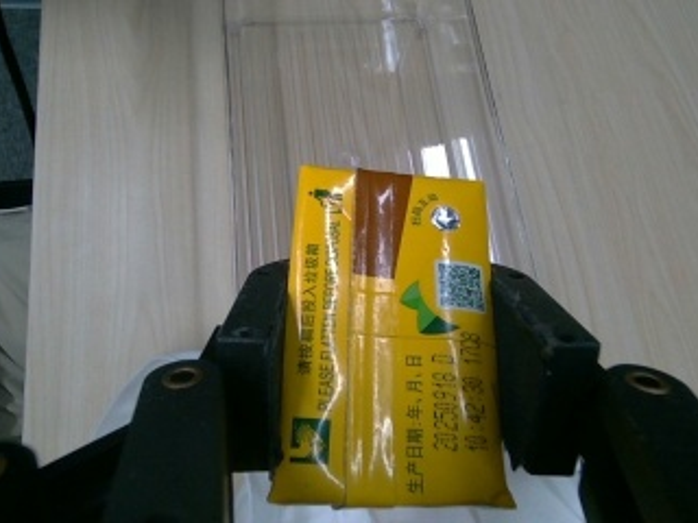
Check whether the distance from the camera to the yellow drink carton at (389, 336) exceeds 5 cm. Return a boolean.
True

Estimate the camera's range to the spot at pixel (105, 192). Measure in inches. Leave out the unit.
12.4

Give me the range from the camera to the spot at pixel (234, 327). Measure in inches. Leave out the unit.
2.8

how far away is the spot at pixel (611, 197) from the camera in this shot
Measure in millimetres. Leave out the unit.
363

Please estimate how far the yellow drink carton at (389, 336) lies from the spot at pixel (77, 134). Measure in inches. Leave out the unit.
13.0

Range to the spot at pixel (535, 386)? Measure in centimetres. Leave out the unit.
7.1

